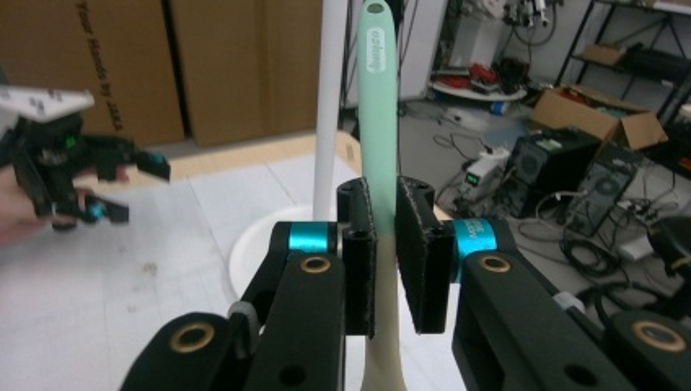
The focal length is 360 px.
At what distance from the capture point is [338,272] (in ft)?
0.212

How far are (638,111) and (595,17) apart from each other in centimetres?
90.4

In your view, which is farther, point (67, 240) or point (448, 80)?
point (448, 80)

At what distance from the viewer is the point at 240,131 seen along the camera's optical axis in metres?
2.023

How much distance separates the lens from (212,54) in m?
1.714

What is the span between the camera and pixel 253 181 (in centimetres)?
56.8

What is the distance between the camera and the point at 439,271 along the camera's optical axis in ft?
0.253

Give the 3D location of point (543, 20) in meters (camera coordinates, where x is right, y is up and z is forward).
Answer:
(1.403, 1.236, 2.485)

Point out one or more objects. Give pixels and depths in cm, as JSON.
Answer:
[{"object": "green spoon handle", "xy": [378, 105], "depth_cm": 10.2}]

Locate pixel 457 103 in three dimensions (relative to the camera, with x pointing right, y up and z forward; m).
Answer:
(0.909, 0.743, 2.870)

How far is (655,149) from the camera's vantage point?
7.482ft

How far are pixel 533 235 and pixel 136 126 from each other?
2024mm

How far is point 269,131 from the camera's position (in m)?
2.129

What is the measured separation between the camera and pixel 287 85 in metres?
2.026

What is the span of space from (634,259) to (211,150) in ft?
6.646

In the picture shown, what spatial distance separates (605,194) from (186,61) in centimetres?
194.2

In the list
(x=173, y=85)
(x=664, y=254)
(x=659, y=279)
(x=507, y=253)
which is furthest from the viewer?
(x=173, y=85)

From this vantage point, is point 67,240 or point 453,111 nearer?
point 67,240
